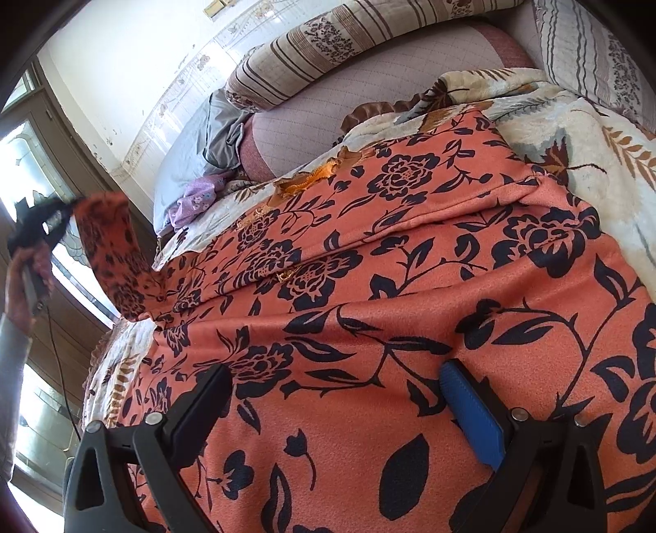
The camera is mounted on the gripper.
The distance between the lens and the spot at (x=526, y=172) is 120 mm.
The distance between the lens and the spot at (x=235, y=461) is 94 mm.
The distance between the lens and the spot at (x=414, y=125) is 335 mm.
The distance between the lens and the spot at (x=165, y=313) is 306 mm.
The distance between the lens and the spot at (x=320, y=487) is 74 mm.
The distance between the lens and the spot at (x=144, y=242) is 1041 mm.
